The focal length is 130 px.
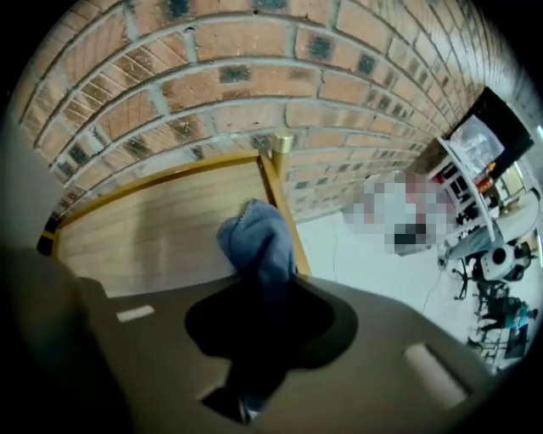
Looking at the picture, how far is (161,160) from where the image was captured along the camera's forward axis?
196 millimetres

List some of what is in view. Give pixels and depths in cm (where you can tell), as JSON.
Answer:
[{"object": "corner post", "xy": [283, 142], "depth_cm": 13.2}, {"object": "raised edge rail", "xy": [285, 214]}, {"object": "bunched blue cloth", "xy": [258, 242], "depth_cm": 10.6}]

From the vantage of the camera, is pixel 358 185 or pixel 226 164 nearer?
pixel 226 164

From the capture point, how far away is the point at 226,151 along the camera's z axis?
24.0 cm

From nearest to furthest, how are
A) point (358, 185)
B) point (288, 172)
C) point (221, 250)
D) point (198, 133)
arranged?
point (221, 250) < point (198, 133) < point (288, 172) < point (358, 185)

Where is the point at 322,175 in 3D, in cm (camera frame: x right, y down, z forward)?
(17.7, -13.4, 41.5)

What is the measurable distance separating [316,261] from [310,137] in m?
0.767

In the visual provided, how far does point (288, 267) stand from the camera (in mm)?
100

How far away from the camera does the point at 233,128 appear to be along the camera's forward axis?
0.654 feet

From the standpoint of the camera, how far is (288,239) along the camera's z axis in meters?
0.107

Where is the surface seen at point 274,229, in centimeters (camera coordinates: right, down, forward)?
(0.2, 1.3, 10.8)

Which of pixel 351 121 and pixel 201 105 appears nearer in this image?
pixel 201 105

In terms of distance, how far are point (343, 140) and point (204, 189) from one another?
334 mm

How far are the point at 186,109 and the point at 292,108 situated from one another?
0.170 m

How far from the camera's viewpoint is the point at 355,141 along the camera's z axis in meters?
0.283

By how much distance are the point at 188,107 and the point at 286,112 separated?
15.7 centimetres

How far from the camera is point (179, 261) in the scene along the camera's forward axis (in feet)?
0.379

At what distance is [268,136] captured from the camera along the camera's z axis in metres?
0.233
